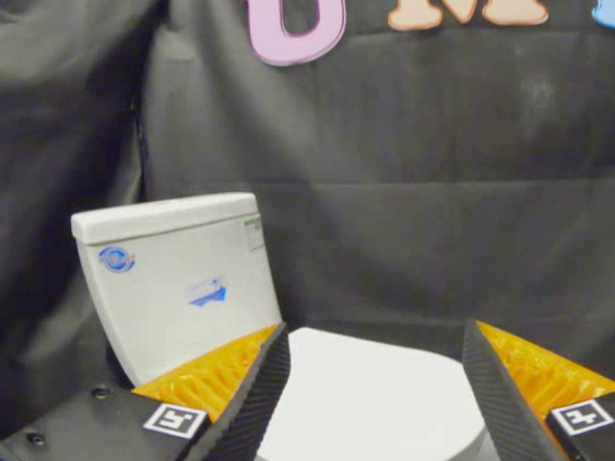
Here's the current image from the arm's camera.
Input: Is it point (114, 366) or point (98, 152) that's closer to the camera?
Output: Point (114, 366)
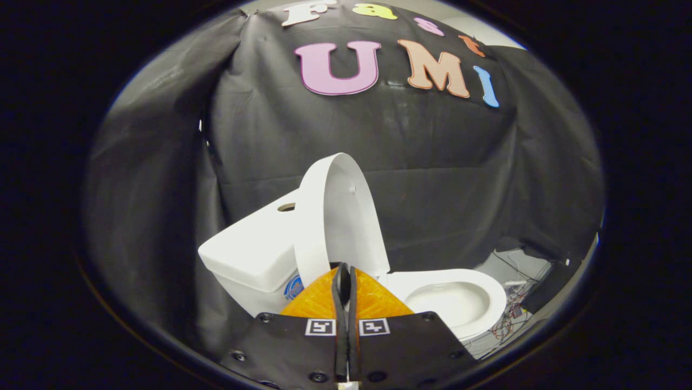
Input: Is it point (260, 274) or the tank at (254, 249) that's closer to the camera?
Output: Point (260, 274)
